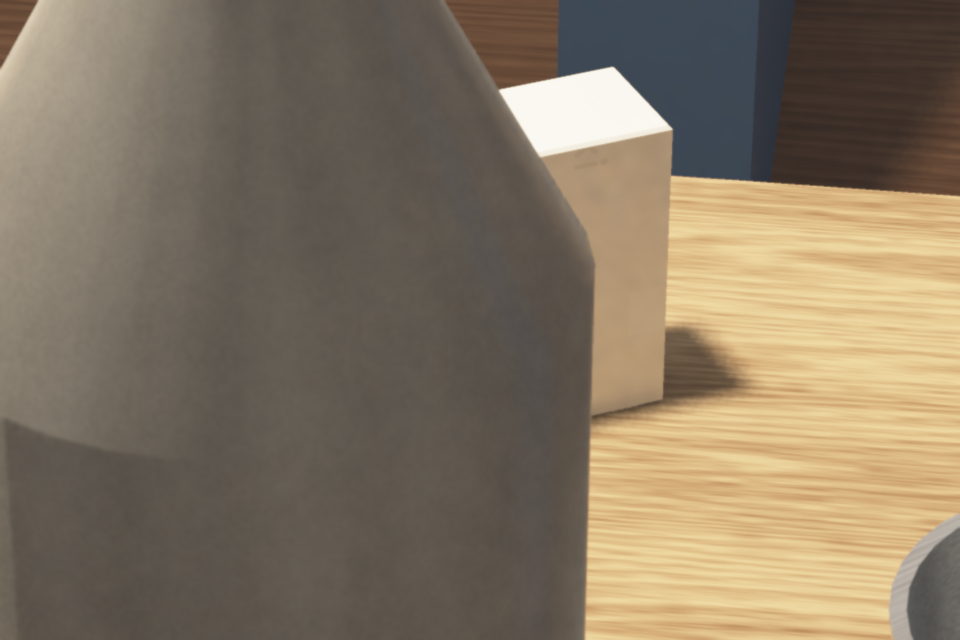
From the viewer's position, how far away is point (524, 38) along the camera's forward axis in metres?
2.393

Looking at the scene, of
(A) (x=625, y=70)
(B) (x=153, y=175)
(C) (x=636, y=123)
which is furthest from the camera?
(A) (x=625, y=70)

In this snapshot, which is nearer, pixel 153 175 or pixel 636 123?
pixel 153 175

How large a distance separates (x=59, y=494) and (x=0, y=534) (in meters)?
0.014

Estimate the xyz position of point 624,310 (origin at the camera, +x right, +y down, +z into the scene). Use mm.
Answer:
(32, -2, 901)

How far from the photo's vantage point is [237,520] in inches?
19.15

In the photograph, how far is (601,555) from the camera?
86.9 cm

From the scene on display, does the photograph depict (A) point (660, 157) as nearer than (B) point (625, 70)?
Yes

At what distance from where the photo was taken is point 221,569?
0.490 meters

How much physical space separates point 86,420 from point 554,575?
0.226 ft

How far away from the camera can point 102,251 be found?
0.483 metres

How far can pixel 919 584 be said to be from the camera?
2.319 feet

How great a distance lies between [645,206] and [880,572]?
9.5 centimetres

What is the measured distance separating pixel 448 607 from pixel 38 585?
0.164ft

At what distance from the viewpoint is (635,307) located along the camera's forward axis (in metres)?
0.902

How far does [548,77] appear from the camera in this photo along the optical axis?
92.64 inches

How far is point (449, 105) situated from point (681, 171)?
1500 mm

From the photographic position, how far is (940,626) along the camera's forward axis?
718 mm

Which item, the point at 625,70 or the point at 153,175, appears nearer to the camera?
the point at 153,175

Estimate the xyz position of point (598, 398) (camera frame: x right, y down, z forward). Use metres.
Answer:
(0.026, 0.017, 0.911)

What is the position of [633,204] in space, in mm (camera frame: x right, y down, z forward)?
(33, -25, 888)

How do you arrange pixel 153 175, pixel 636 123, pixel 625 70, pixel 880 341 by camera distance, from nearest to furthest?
pixel 153 175 → pixel 636 123 → pixel 880 341 → pixel 625 70
